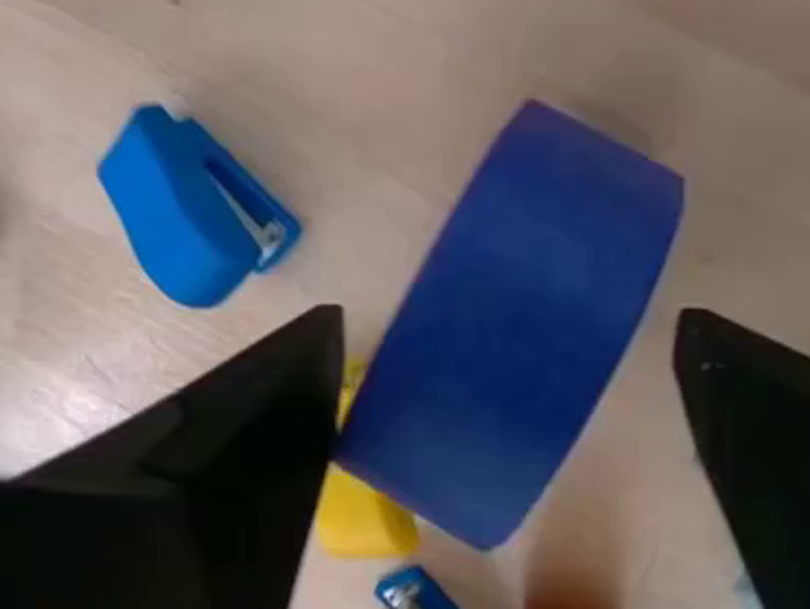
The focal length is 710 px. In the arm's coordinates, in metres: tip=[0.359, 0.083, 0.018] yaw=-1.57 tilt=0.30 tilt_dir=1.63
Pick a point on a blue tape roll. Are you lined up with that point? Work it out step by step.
Blue tape roll: pixel (495, 360)
Spot straight below the gripper: (521, 344)
Offset right in the picture ≈ 0.000 m
Offset up in the picture ≈ 0.009 m (as if seen from straight overhead; perspective puts the point's pixel below the landing spot)
Picture right, in the arm's axes = (cos(yaw), sin(yaw)) = (cos(-1.57), sin(-1.57)) = (0.001, -1.000)
Picture up, in the arm's axes = (-sin(yaw), cos(yaw)) = (1.000, 0.001)
Move = offset right × picture right + offset up × picture up = 0.000 × (0.001, -1.000) + 0.009 × (1.000, 0.001) = (0.009, 0.000) m
Target = tip + move = (0.359, 0.083) + (0.009, 0.000) = (0.368, 0.083) m
Distance to move = √(0.009² + 0.000²) = 0.009 m
Lined up (within 0.02 m)? 0.009 < 0.02, so yes
